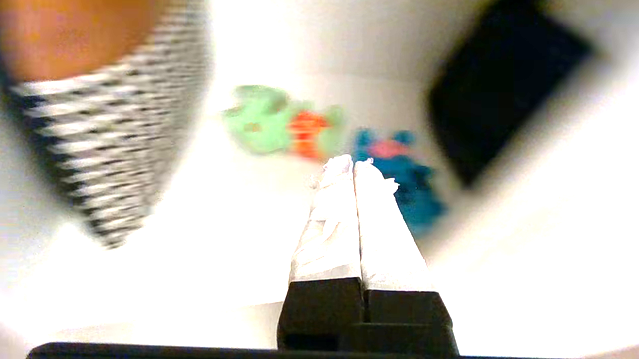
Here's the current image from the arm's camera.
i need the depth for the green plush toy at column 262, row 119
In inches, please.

It's roughly 19.1 in from the lens.

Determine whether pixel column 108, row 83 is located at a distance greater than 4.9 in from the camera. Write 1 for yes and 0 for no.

1

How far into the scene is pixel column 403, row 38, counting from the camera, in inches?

About 26.4 in.

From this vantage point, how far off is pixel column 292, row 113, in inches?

20.0 in from the camera.

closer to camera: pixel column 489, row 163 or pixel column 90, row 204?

Going with pixel column 90, row 204.

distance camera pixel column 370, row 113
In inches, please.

27.3 in from the camera.

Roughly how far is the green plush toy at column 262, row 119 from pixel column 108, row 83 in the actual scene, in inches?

Best guess: 9.1 in.

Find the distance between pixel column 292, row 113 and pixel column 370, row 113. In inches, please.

Roughly 9.4 in in a straight line.

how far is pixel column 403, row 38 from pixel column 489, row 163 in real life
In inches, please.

Estimated: 12.0 in.

